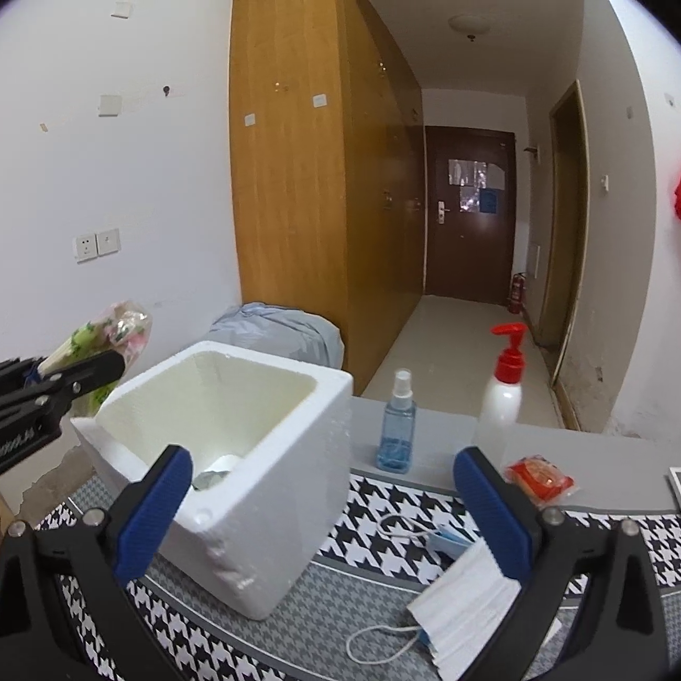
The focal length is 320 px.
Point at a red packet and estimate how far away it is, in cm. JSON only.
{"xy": [539, 480], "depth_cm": 28.9}
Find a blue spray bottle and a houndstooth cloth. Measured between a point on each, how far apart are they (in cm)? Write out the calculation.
Blue spray bottle: pixel (398, 430), depth ~ 33.8 cm
Houndstooth cloth: pixel (406, 503), depth ~ 31.8 cm
Gap across the image ~ 8.1 cm
Depth gap = 33.8 - 31.8 = 2.0 cm
Straight-line distance = sqrt(gap across the image**2 + depth gap**2) = sqrt(8.1**2 + 2.0**2) = 8.3 cm
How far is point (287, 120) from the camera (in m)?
1.120
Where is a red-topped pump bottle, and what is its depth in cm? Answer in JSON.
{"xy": [505, 388], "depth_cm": 25.5}
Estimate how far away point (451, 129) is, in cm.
268.2
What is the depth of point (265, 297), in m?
1.574
